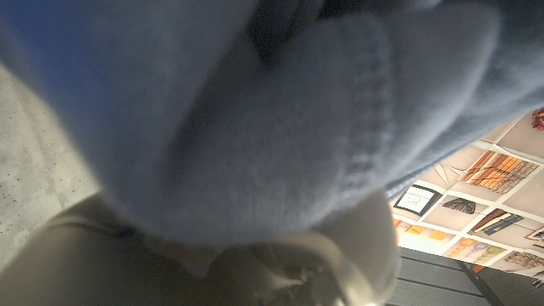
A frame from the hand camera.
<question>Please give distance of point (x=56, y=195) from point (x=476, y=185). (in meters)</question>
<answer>1.16 m</answer>
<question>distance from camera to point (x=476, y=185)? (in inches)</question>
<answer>22 in</answer>
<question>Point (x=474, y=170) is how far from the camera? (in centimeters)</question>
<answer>54 cm</answer>
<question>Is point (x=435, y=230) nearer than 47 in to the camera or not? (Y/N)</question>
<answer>Y</answer>
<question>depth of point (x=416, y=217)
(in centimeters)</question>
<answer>64 cm</answer>
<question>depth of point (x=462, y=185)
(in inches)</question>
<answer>22 in</answer>
